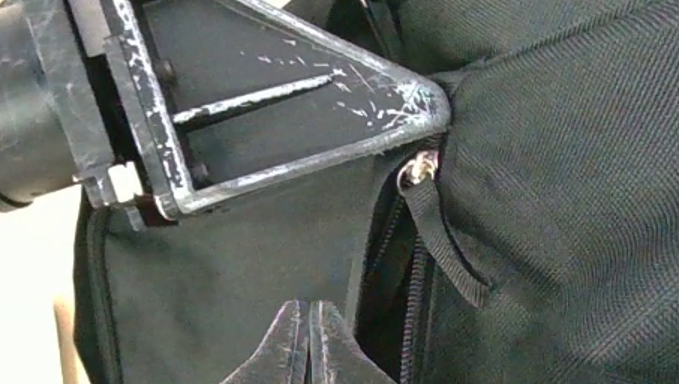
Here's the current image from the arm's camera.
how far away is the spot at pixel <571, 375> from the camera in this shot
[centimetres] Looking through the camera, the spot at pixel <571, 375> is about 15.3 centimetres away.
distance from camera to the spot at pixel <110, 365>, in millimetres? From the viewpoint of this photo, the spot at pixel <110, 365> is 320 millimetres away.
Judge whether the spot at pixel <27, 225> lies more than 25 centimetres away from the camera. Yes
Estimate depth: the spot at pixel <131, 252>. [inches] Along the camera's viewing axis, the spot at pixel <131, 252> is 12.3 inches out.
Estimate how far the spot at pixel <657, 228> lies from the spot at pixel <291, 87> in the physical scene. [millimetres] The spot at pixel <657, 228> lies at a distance from the spot at pixel <291, 87> of about 101 millimetres.
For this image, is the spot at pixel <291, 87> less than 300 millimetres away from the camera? Yes
